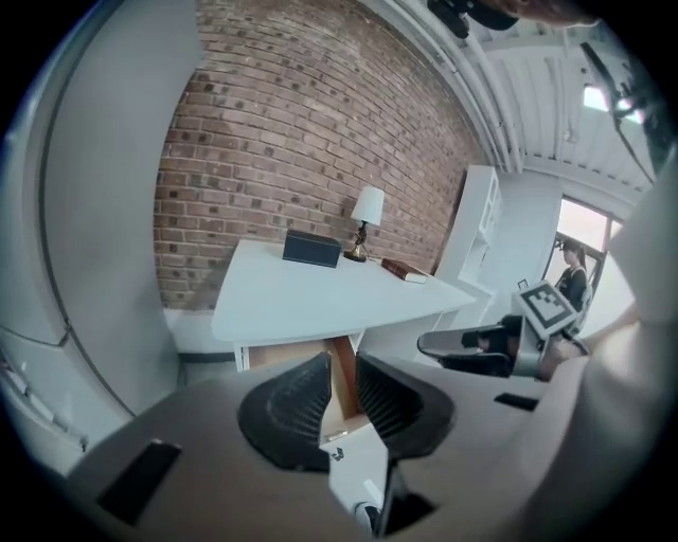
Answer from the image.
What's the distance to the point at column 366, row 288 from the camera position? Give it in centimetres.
51.2 cm.
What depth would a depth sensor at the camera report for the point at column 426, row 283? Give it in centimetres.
82.1 cm.
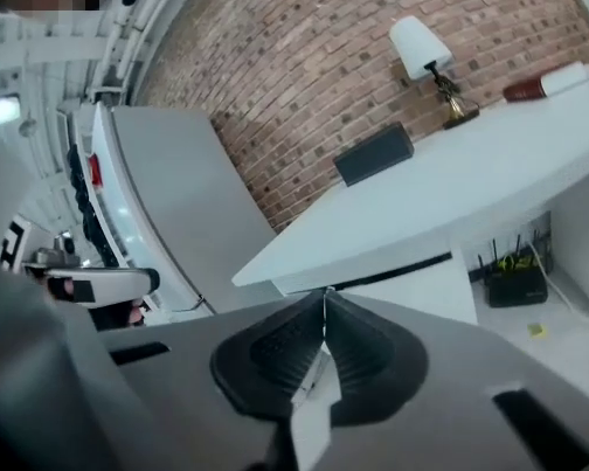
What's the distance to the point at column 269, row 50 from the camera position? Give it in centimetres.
56.4 cm.
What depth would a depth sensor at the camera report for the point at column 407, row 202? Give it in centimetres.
16.8 cm.
